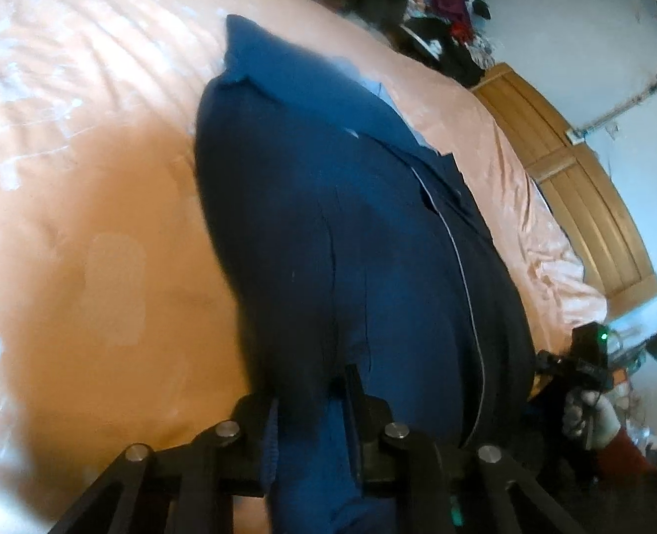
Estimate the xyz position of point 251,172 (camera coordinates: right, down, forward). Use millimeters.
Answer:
(-42, -53, 161)

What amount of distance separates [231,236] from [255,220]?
17 mm

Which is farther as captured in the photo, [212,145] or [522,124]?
[522,124]

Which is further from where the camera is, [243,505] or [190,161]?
[190,161]

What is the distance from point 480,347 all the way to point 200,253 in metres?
0.23

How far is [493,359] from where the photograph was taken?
25.0cm

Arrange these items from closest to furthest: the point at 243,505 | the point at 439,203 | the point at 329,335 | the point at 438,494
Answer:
the point at 438,494 < the point at 243,505 < the point at 329,335 < the point at 439,203

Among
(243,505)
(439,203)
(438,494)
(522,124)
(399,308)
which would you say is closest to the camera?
(438,494)

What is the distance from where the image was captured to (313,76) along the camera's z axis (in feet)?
0.89

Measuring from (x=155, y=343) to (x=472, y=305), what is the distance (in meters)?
0.25

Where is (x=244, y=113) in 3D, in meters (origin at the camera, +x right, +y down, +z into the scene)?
(-0.056, -0.106, 0.186)

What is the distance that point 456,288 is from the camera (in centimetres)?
24.7

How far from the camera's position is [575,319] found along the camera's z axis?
2.185ft

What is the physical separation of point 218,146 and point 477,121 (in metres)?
1.22

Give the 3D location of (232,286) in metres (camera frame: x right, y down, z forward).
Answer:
(-0.040, 0.008, 0.125)

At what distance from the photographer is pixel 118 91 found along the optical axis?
0.409 feet

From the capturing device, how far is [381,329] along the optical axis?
0.525 feet

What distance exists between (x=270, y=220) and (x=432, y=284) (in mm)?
131

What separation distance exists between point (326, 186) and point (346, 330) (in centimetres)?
10.0

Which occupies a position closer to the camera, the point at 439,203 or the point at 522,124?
the point at 439,203

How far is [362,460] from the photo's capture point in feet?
0.21

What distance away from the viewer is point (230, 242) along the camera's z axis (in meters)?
0.13

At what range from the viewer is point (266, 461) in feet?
0.21
